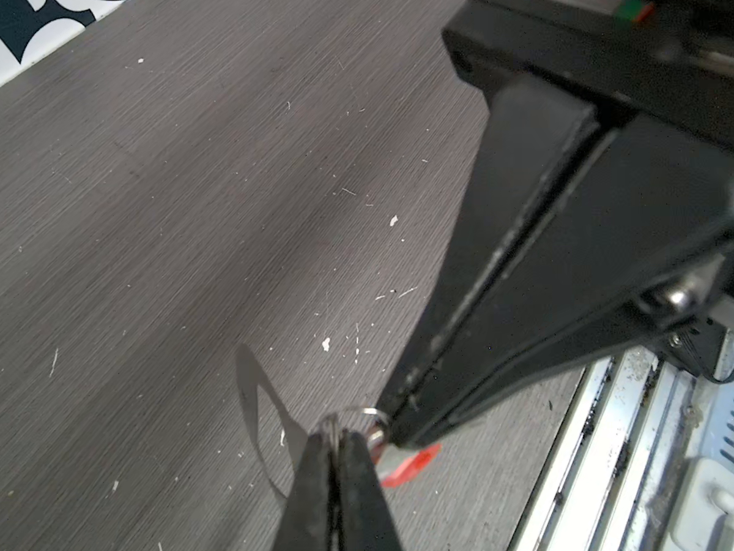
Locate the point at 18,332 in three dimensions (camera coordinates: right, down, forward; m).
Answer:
(-0.321, 0.049, 0.359)

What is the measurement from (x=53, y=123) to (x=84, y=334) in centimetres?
26.4

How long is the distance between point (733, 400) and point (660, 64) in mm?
420

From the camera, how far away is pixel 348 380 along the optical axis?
1.202 feet

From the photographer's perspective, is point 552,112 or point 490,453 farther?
point 490,453

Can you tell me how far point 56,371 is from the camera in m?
0.350

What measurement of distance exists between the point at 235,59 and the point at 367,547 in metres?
0.555

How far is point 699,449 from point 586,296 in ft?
1.268

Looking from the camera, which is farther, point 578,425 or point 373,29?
point 373,29

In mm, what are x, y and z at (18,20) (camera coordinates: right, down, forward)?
(-450, -306, 460)

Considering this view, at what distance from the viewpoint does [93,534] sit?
12.36 inches

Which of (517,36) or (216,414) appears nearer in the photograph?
(517,36)

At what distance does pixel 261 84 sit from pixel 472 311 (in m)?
0.484

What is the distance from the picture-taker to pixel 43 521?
31.4 cm

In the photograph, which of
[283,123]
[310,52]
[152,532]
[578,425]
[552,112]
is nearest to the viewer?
[552,112]

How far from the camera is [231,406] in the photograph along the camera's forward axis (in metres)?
0.352

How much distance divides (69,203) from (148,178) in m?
0.086

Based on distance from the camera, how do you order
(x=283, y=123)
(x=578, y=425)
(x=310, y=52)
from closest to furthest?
(x=578, y=425) < (x=283, y=123) < (x=310, y=52)

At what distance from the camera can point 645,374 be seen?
0.385m

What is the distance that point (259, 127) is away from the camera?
0.459m

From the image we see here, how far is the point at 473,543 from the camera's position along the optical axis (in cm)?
33.3

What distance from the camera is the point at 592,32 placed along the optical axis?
0.077 meters

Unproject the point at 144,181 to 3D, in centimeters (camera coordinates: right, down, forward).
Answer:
(-24.5, -9.7, 42.3)
